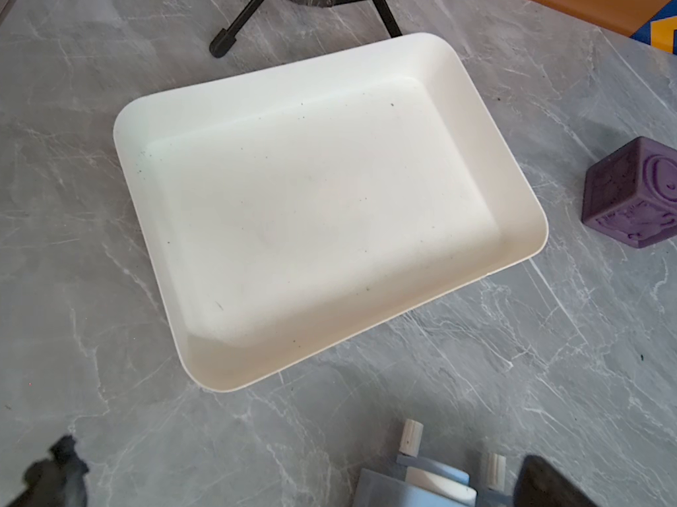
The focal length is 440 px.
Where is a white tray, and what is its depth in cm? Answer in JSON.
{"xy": [328, 188], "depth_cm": 33.9}
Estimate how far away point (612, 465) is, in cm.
31.2
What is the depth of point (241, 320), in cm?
29.5
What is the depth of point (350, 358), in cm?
30.1
